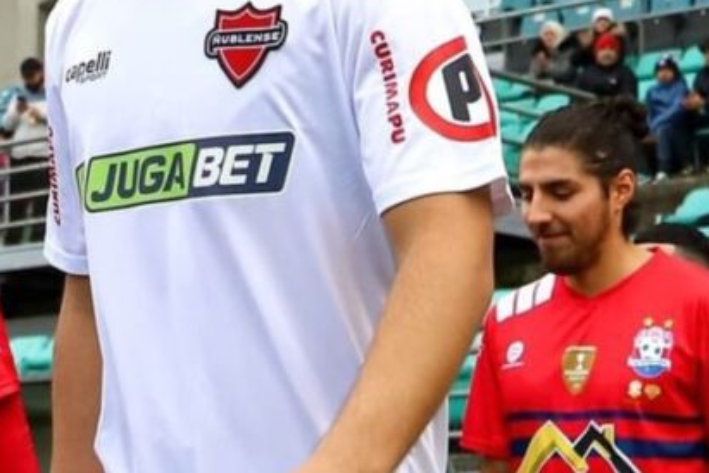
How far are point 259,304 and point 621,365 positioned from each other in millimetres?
3702

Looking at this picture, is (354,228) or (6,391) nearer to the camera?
(354,228)

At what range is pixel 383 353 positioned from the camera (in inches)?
123

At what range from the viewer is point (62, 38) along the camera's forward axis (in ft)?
12.7

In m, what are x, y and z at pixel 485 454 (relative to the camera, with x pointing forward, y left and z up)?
(7.31, -0.36, -0.61)

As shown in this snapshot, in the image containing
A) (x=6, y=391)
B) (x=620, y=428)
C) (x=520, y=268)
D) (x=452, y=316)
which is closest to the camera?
(x=452, y=316)

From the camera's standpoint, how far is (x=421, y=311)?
124 inches

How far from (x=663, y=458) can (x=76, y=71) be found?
11.6 ft

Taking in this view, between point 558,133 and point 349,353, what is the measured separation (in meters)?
3.77

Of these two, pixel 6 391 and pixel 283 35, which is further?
pixel 6 391

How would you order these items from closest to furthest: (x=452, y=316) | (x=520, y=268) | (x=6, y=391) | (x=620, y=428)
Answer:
(x=452, y=316) < (x=6, y=391) < (x=620, y=428) < (x=520, y=268)

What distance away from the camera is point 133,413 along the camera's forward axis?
3643 mm

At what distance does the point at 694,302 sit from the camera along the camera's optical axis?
7.09 metres

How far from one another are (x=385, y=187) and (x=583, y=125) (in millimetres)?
3974

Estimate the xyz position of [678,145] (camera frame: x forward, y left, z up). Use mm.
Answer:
(19182, -2380, 669)

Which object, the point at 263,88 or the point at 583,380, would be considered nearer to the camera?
the point at 263,88

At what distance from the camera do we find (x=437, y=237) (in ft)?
10.6

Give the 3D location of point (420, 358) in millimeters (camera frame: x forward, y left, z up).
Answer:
(3125, -78, -146)

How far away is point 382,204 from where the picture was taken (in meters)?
3.33

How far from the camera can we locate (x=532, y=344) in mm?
7307

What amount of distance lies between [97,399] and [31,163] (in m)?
19.8

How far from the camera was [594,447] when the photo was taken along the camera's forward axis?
7.08 meters

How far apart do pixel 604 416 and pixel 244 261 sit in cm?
369
